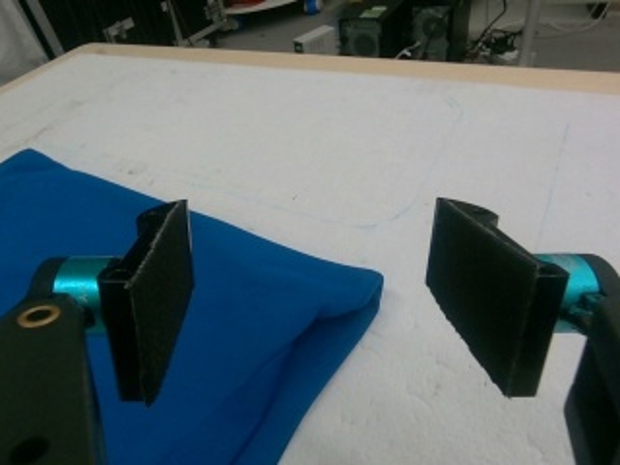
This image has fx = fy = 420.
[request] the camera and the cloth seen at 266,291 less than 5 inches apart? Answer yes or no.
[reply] no
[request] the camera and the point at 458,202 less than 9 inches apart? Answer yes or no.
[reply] yes
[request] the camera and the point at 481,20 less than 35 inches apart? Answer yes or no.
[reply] no
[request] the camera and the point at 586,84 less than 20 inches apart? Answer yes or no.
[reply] yes
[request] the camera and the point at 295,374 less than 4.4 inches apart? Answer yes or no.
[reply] no
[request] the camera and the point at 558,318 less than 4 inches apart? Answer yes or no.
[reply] yes
